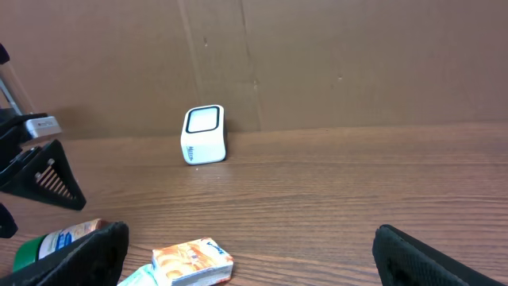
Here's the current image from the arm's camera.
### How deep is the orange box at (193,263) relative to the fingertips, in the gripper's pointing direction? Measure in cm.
11.6 cm ahead.

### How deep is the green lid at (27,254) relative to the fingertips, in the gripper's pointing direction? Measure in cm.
12.9 cm ahead.

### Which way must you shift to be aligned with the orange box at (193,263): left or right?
Left!

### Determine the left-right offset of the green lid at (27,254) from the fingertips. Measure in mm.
245 mm left, roughly.

